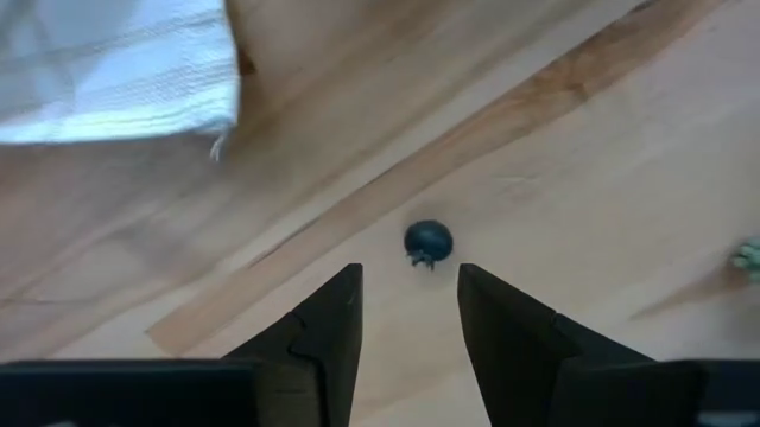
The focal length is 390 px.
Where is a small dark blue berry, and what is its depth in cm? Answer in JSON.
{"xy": [429, 241], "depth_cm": 12.0}
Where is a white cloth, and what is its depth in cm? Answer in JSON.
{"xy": [120, 67], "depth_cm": 9.4}
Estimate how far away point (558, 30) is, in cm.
10.1
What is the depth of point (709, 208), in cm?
12.7
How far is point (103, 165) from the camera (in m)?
0.111
